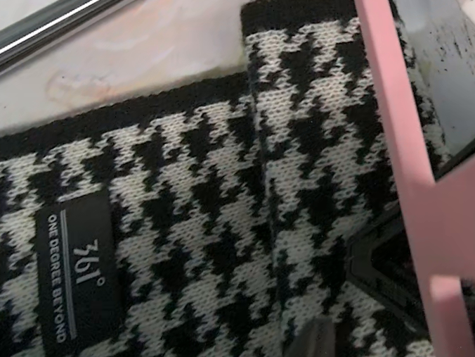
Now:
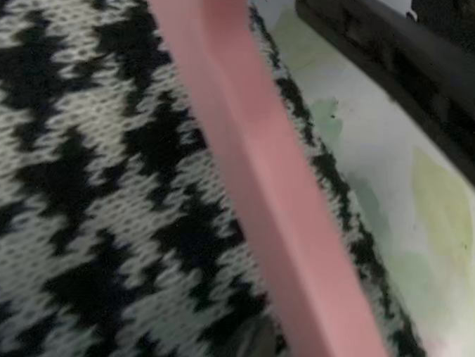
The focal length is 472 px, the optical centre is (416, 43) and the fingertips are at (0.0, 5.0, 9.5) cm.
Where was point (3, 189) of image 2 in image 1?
[305, 268]
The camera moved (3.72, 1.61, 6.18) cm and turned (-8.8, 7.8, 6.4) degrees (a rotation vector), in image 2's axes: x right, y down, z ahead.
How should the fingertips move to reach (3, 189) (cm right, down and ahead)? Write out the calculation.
Match in image 1: (305, 268)
Lens distortion: small
With the camera's turn undone = (305, 268) rotated by (8.8, -7.8, -6.4) degrees = (265, 205)
Disparity in x = 265 - 3 = 262 px
Pixels from centre = 265 - 416 = -151 px
Depth = (focal length * move right - pixels from centre * move ahead) / disparity = (472 * 3.72 - (-151) * 6.18) / 262 = (1755.84 - (-933.18)) / 262 = 2689.02 / 262 = 10.3 cm
Right of the camera ~ -9.0 cm
Down from the camera ~ 3.0 cm
From the fingertips = (right, down, depth) - fingertips = (-9.0, 3.0, 10.3) - (0.0, 5.0, 9.5) = (-9.0, -2.0, 0.8) cm
If I closed now, would that point be between the fingertips? no
